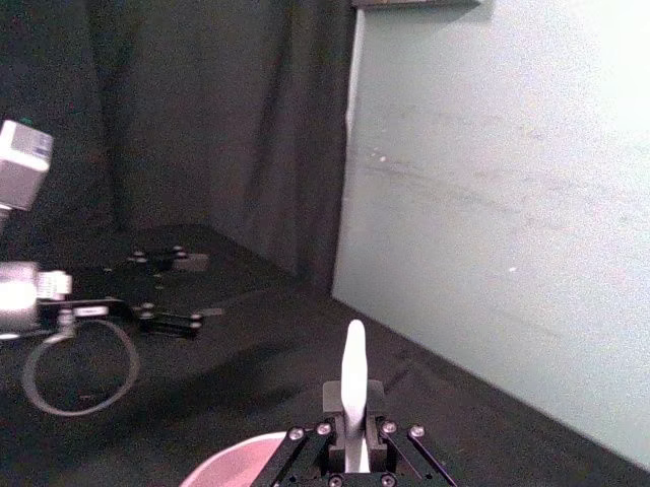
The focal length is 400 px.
### Guess how far the handle at (353, 365) is from the lens. Report lengths in millimetres. Format: JSON
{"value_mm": 146}

### Guess how far the spot at pixel (594, 343) is from the lens. Report lengths in millimetres. Format: JSON
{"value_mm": 670}

### Guess how far the spot at pixel (546, 31) is from the lens. Report lengths in millimetres. Format: JSON
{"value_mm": 629}

### Guess how far the spot at pixel (567, 154) is from the lens. Report lengths in millimetres. Format: JSON
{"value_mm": 644}

### Guess how far the spot at pixel (412, 459) is from the lens. Report lengths in millimetres. Format: JSON
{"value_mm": 118}

### Guess how far the spot at pixel (374, 465) is from the lens. Report lengths in millimetres. Format: JSON
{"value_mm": 131}

